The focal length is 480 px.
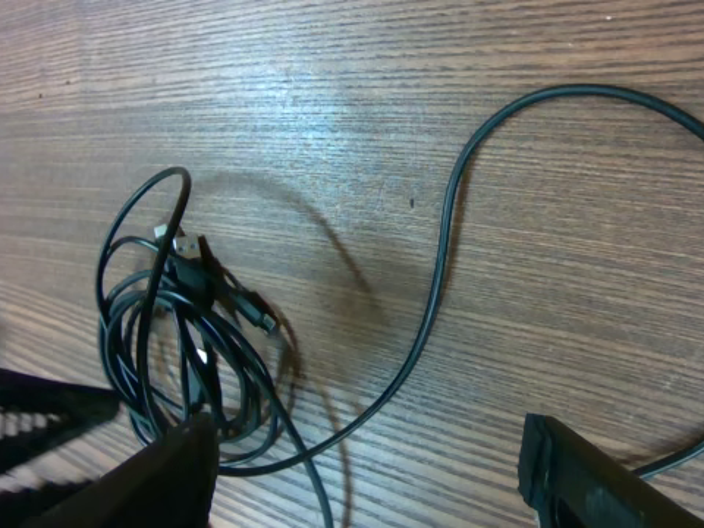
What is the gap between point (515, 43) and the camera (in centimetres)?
16.0

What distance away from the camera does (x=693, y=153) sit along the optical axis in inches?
5.41

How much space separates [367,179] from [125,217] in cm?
15.8

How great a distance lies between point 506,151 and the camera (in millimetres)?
165

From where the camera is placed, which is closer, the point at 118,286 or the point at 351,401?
the point at 351,401

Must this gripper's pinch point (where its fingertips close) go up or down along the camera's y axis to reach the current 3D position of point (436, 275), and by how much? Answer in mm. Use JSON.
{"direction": "up", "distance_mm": 30}

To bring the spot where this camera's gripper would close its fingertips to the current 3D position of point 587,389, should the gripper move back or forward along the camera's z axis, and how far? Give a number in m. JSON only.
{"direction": "forward", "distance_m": 0.065}

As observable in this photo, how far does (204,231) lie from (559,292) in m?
0.171

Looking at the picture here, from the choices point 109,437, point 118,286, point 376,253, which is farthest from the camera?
point 109,437

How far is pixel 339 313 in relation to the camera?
0.209m

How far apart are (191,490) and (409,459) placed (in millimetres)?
134

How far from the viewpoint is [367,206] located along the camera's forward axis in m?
0.196

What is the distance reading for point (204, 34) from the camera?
0.231 m

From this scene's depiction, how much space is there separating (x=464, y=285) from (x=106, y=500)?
140 mm

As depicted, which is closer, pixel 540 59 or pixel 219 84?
pixel 540 59

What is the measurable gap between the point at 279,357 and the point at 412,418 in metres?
0.071

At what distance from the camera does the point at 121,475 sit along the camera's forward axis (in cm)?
6.8

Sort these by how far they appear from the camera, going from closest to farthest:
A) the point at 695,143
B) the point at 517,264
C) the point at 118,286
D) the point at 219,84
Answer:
the point at 695,143 → the point at 517,264 → the point at 219,84 → the point at 118,286

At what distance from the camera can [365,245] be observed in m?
0.199

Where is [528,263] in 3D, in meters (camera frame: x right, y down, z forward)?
(0.063, 0.000, 0.166)

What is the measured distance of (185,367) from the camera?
0.243 m

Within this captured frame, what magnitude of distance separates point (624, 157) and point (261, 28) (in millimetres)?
160

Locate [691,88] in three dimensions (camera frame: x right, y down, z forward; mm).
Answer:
(102, -53, 136)

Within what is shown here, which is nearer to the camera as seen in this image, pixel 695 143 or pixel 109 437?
pixel 695 143

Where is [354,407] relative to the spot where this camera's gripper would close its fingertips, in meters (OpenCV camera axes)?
(-0.004, 0.029, 0.116)

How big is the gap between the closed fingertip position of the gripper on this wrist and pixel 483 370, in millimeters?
96

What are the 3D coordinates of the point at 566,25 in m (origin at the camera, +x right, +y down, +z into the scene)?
(0.071, -0.078, 0.151)
